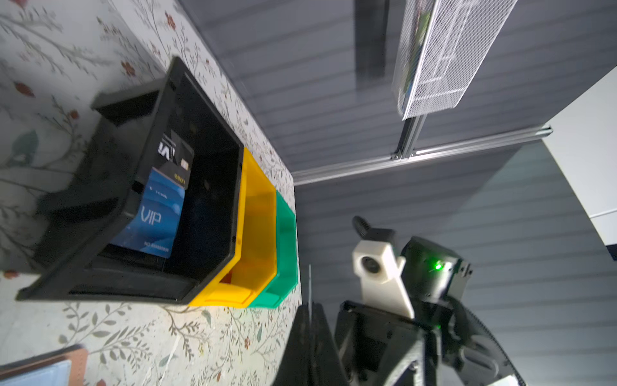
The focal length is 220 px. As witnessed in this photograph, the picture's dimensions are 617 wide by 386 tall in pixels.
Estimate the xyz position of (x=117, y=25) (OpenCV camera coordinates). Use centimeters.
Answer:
(-19.4, -15.9, 21.9)

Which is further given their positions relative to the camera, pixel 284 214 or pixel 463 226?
pixel 463 226

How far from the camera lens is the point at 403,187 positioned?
0.807m

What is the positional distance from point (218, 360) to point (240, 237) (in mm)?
177

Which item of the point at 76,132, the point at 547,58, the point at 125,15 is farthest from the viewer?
the point at 547,58

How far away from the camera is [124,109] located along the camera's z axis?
7.14 inches

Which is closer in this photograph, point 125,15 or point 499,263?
point 125,15

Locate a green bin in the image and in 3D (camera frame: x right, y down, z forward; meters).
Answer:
(288, 234), at (-0.043, 0.084, 0.464)

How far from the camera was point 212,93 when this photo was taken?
375mm

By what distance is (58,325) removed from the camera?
0.474 feet

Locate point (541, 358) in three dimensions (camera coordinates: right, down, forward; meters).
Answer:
(0.634, 0.420, 0.584)

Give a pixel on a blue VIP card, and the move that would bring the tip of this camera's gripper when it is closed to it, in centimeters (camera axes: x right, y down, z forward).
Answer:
(150, 219), offset (-14.7, -2.7, 10.6)

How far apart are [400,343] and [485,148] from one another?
86.7 centimetres

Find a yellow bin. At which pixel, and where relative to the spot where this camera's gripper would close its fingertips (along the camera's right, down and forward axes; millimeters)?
[256,206], offset (-87, -28, 274)

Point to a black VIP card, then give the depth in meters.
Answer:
(175, 157), 0.243 meters

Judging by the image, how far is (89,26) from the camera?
0.634 ft

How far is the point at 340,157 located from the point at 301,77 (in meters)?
0.363

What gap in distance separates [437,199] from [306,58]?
631 millimetres

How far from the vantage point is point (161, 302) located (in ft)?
0.610

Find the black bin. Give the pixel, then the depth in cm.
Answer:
(206, 110), 22.7 cm

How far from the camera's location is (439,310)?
27.2cm

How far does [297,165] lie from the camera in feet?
2.728
